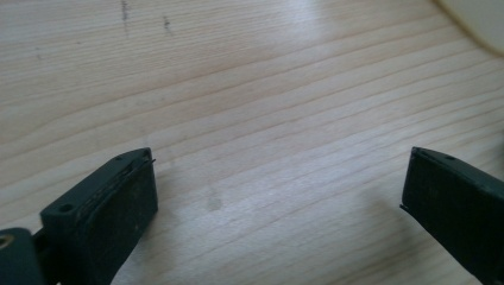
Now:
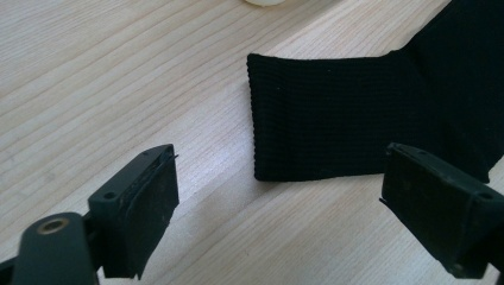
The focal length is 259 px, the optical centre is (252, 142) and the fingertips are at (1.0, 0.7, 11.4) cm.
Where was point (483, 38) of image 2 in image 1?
out of view
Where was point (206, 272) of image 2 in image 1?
out of view
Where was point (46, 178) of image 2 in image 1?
[210, 204]
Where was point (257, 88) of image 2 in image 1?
out of view
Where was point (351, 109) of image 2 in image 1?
out of view
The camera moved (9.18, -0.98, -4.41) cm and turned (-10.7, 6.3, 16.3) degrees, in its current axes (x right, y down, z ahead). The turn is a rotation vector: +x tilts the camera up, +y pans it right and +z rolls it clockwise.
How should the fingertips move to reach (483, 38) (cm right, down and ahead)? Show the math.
In image 1: out of view, so can't triangulate
Depth by eye ≈ 18.2 cm
Right of the camera ≈ 16.4 cm
Down from the camera ≈ -7.4 cm
Offset = (right, down, depth) − fingertips = (16.4, -7.4, 18.2) − (1.0, 0.7, 11.4) = (15.4, -8.1, 6.8) cm
Between the fingers? no
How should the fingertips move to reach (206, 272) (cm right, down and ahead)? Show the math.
In image 1: out of view, so can't triangulate
Depth by eye ≈ 13.3 cm
Right of the camera = (x − centre x) × depth ÷ focal length = (206 − 252) × 13.3 ÷ 259 = -2.4 cm
Down from the camera = (y − centre y) × depth ÷ focal length = (272 − 142) × 13.3 ÷ 259 = 6.7 cm
Offset = (right, down, depth) − fingertips = (-2.4, 6.7, 13.3) − (1.0, 0.7, 11.4) = (-3.4, 6.0, 1.9) cm
Between the fingers? no
